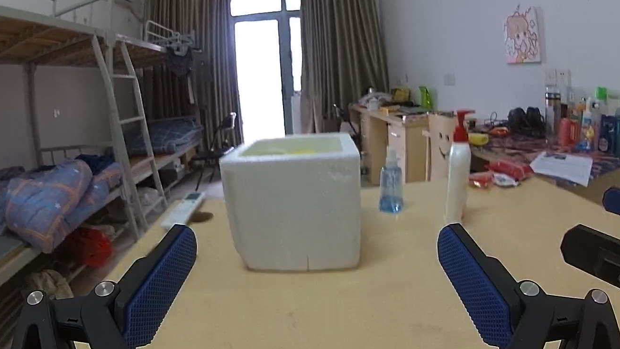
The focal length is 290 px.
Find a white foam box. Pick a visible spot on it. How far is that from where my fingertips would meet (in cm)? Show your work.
Where the fingertips would meet: pixel (315, 217), depth ≈ 13.1 cm
White foam box: pixel (293, 206), depth ≈ 35.1 cm
Ahead = object depth - fingertip depth = 35.1 - 13.1 = 22.0 cm
Right of the fingertips ≈ -2.8 cm
Down from the fingertips ≈ 4.6 cm
Distance = √(ahead² + right² + down²) = √(22.0² + (-2.8)² + 4.6²) = 22.6 cm
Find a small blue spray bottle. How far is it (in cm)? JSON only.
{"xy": [390, 184], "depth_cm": 53.5}
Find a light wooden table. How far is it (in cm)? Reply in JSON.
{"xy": [314, 332], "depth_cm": 25.9}
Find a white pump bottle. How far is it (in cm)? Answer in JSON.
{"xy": [457, 173], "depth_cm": 42.5}
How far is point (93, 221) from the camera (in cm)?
172.3
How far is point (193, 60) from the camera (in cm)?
288.7
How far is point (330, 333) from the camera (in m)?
0.255
